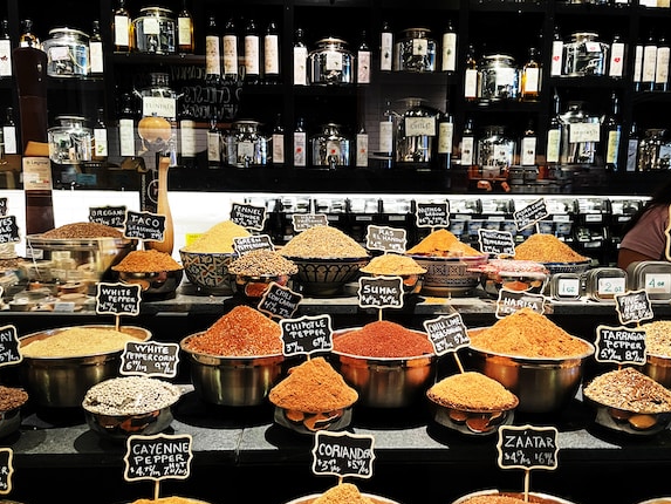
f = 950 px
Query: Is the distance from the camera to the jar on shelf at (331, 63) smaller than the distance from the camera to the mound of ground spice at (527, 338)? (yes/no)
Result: No
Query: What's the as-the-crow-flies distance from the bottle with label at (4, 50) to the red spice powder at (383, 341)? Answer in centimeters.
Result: Just about 265.9 centimeters.
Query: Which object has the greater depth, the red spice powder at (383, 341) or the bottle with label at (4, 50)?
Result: It's the bottle with label.
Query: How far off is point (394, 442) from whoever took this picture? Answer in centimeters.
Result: Approximately 227.7 centimeters.
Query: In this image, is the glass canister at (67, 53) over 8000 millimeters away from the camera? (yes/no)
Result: No
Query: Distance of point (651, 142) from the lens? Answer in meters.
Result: 4.443 meters, roughly.
